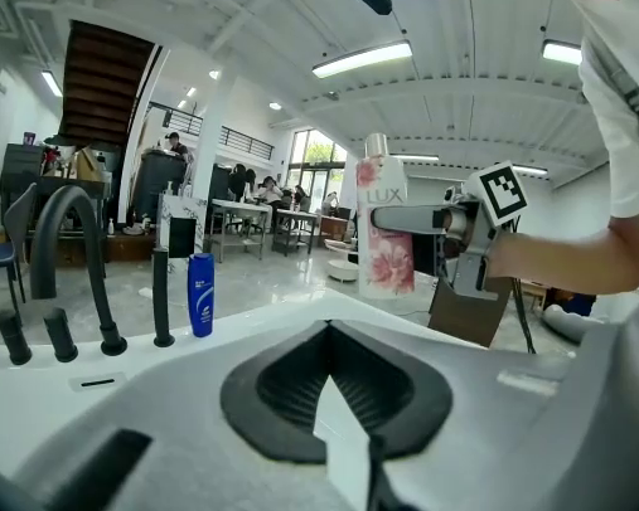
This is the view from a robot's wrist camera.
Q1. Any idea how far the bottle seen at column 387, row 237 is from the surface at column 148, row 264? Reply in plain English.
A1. They're about 245 cm apart.

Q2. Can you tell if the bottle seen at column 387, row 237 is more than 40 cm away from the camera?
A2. no

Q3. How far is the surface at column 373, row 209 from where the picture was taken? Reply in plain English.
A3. Around 22 cm.

